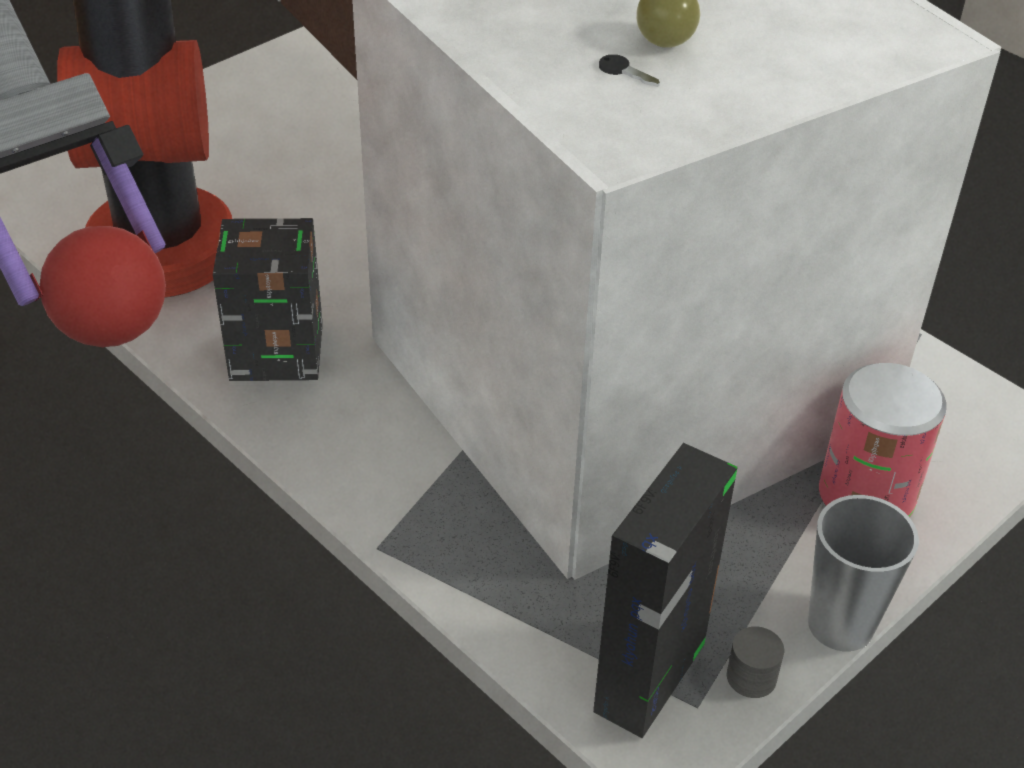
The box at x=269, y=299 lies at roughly 44.7 inches from the camera.
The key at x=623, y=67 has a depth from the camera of 35.6 inches.
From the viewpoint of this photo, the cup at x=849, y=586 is 37.5 inches away.
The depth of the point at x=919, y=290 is 41.8 inches.
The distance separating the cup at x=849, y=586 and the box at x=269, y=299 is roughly 19.4 inches.
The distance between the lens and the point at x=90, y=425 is 93.7 inches.
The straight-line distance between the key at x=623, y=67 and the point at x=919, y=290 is 12.1 inches.
